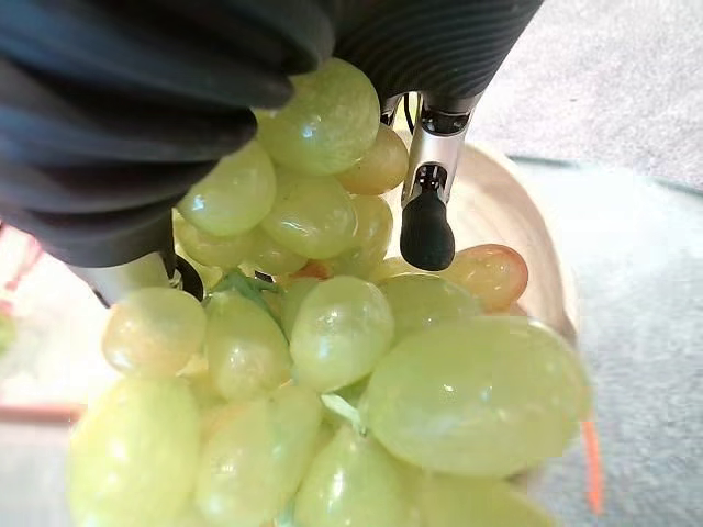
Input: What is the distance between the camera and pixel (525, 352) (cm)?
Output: 6.6
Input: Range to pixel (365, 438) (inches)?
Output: 2.7
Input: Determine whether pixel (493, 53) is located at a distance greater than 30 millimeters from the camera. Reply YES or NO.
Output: YES
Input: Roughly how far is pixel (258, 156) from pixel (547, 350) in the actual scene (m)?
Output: 0.068
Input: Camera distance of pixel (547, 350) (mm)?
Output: 68
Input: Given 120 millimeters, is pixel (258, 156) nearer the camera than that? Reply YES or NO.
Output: YES
